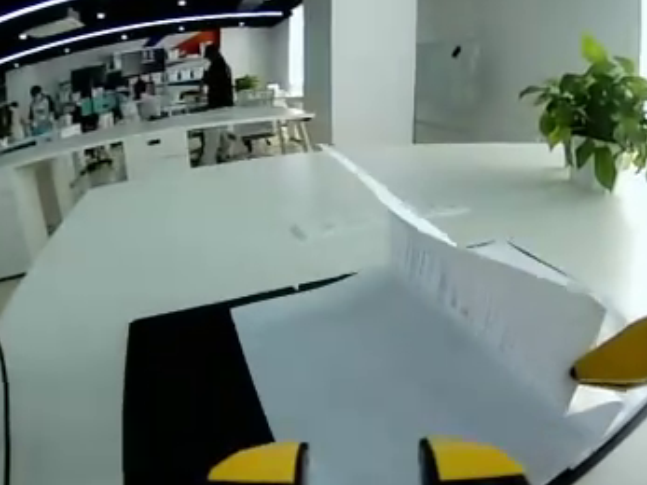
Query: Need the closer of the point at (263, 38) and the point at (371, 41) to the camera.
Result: point at (371, 41)
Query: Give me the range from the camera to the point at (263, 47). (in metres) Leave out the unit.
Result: 6.33
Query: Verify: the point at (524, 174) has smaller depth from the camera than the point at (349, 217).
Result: No.
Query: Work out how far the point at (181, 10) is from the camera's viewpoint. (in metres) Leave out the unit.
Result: 5.56
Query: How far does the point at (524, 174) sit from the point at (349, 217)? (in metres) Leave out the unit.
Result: 0.57
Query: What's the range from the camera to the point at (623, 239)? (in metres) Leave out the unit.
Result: 0.52
